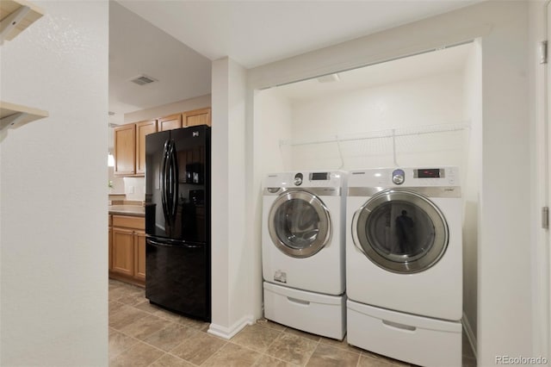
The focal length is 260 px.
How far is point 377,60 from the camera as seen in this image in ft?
6.23

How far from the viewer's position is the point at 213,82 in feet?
7.47

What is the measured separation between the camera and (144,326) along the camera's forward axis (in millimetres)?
2264

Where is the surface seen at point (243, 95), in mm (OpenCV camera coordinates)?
(-300, -819, 2381)

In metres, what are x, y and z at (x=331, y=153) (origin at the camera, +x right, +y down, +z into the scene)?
(0.65, -0.35, 3.00)

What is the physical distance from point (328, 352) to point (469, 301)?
47.3 inches

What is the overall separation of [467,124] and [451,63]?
717mm

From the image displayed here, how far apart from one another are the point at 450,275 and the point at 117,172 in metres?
4.26

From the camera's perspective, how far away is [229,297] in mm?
2166

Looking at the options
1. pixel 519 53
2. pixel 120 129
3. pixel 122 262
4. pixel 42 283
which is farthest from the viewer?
pixel 120 129

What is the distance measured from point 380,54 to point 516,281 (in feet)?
5.53

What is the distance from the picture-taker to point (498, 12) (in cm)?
154

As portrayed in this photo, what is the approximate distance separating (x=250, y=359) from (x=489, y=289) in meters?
1.61

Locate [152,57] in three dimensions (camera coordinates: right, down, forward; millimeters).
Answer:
(-1178, -1211, 2463)

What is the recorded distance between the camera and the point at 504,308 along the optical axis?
1519mm

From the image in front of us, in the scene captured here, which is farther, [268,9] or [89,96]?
[268,9]

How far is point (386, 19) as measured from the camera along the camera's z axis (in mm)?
1740

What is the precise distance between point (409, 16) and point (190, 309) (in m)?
2.91

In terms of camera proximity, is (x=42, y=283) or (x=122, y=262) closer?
(x=42, y=283)

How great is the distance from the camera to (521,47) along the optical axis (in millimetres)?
1500

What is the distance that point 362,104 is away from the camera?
2.89 metres

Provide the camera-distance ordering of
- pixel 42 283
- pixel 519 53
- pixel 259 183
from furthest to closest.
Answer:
pixel 259 183
pixel 519 53
pixel 42 283
